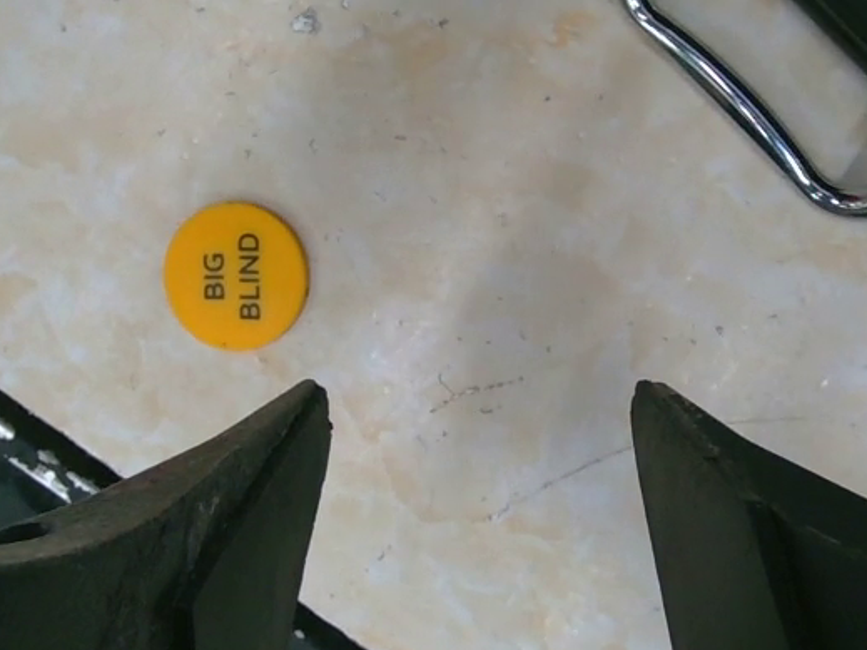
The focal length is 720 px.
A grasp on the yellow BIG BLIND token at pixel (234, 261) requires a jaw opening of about 4.9 centimetres.
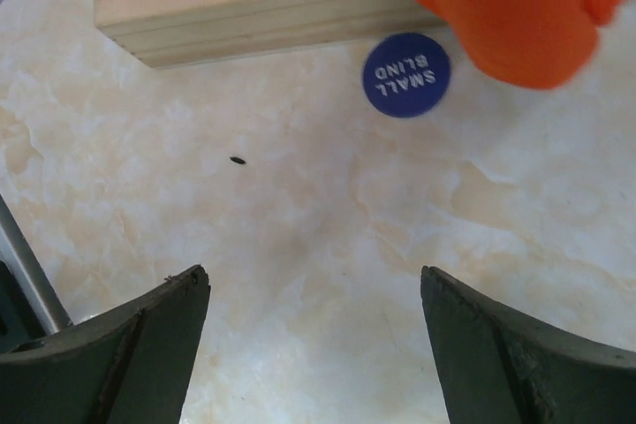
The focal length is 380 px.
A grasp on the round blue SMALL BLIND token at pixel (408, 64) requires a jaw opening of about 4.7 centimetres.
